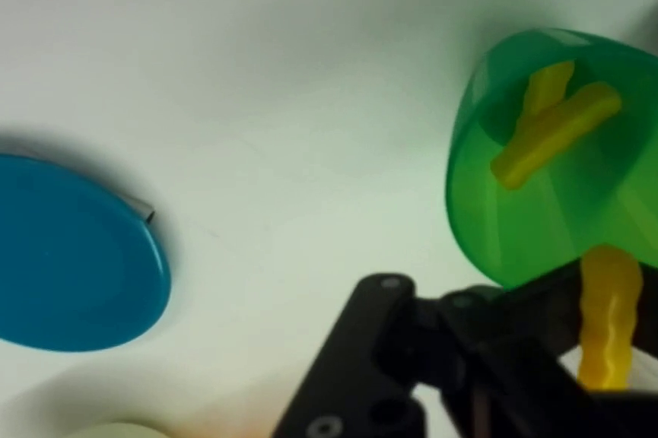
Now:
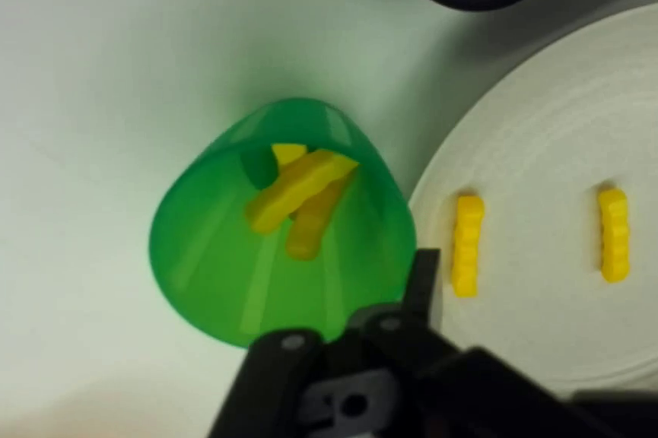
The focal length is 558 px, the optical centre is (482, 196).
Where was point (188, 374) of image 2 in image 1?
hidden
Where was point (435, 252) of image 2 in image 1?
on the gripper
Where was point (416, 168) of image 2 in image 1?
hidden
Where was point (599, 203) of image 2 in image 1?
out of view
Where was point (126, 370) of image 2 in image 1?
hidden
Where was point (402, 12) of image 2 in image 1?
out of view
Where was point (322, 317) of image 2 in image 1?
hidden
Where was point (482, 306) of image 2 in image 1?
out of view
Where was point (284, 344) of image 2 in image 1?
on the gripper
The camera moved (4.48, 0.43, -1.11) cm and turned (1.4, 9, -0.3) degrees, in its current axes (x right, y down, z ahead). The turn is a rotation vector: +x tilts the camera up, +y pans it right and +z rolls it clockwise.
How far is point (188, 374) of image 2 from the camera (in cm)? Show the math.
Match in image 1: hidden, so can't triangulate
Estimated depth ≈ 27.7 cm
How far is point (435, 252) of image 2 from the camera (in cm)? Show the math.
Match in image 1: it moves with the camera, so can't triangulate
Estimated depth ≈ 15.2 cm
